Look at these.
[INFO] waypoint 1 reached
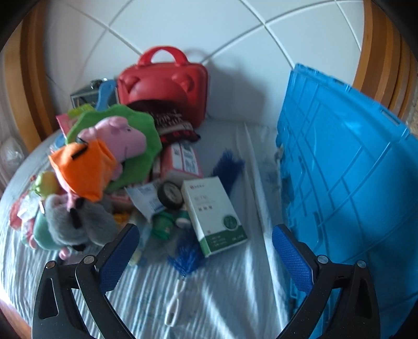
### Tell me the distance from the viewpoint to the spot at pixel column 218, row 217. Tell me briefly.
Roughly 10.5 inches from the viewpoint.

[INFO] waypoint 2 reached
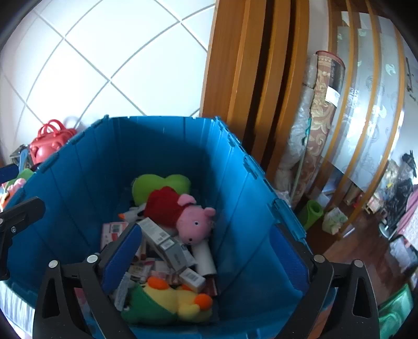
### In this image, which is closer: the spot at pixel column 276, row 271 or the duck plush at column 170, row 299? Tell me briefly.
Pretty sure it's the spot at pixel column 276, row 271.

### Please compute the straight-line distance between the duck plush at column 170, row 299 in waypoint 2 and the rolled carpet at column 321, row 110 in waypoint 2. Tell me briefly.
42.3 inches or so.

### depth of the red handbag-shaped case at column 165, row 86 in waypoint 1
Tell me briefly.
About 15.7 inches.

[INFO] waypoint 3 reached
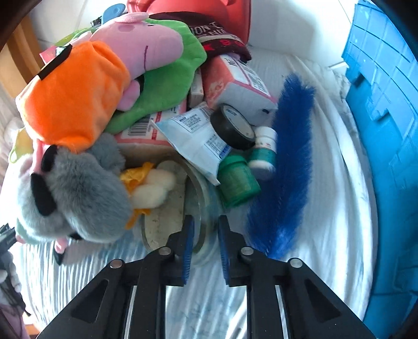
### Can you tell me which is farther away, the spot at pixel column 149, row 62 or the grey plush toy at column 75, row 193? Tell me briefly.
Looks like the spot at pixel column 149, row 62.

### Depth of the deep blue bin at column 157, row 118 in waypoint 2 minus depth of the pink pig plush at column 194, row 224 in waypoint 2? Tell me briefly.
Looks like 4.9 inches.

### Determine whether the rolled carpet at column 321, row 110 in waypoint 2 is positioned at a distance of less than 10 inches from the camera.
no

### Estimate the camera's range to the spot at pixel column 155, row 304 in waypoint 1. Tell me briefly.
The camera is 7.8 inches from the spot at pixel column 155, row 304 in waypoint 1.

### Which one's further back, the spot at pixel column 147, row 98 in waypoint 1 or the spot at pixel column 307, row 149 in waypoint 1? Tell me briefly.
Farther: the spot at pixel column 147, row 98 in waypoint 1

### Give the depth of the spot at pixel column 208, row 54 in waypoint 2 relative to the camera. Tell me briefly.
Its depth is about 20.9 inches.

